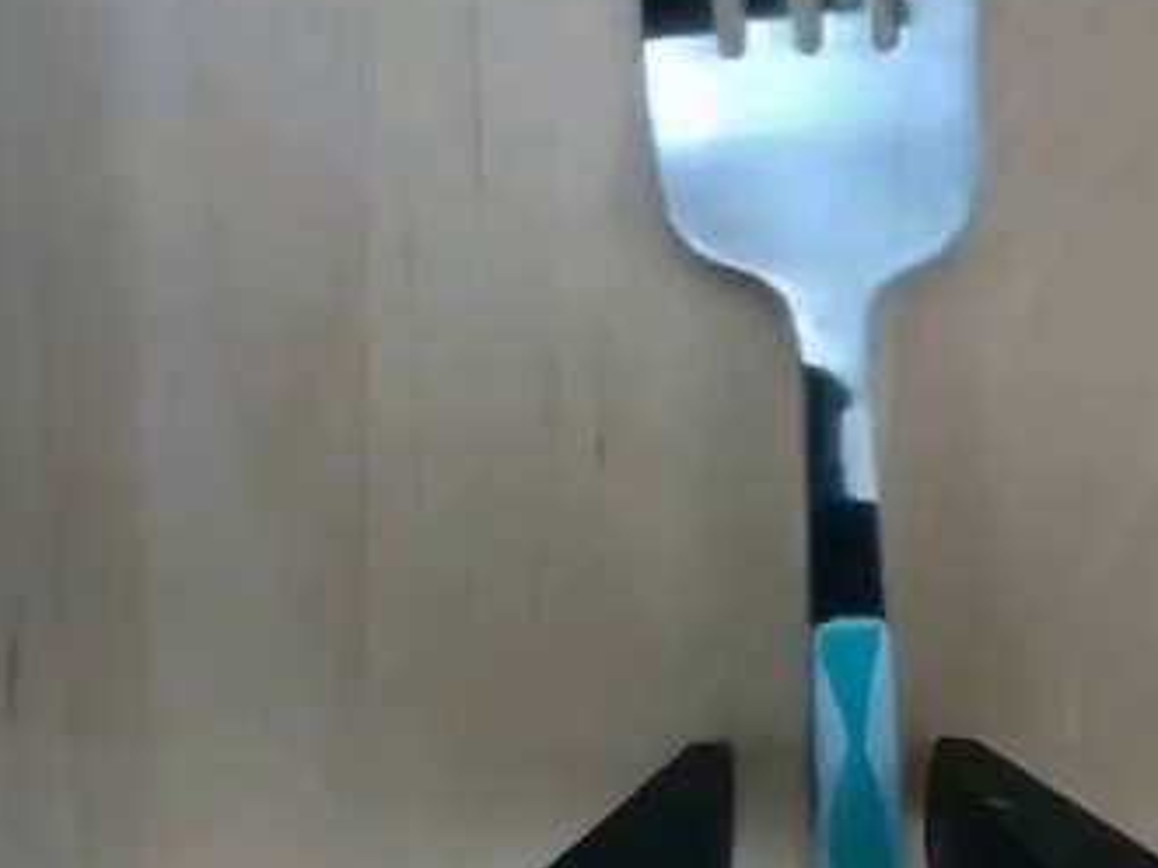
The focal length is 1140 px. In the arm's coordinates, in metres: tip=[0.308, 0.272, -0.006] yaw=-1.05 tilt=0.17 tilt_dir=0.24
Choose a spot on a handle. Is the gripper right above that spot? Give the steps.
Handle: at (855, 740)
Where the gripper would land: (832, 791)
Offset right in the image: about 0.001 m
Offset up in the image: about 0.008 m
Image right, in the arm's axes = (cos(yaw), sin(yaw)) = (cos(-1.05), sin(-1.05)) = (0.498, -0.867)
Image up, in the arm's axes = (-sin(yaw), cos(yaw)) = (0.867, 0.498)
Move = offset right * image right + offset up * image up = 0.001 * (0.498, -0.867) + 0.008 * (0.867, 0.498) = (0.007, 0.003) m
Target = tip + move = (0.308, 0.272) + (0.007, 0.003) = (0.315, 0.275) m
Distance to move = sqrt(0.007^2 + 0.003^2) = 0.008 m
Lined up (within 0.02 m)? 0.008 < 0.02, so yes
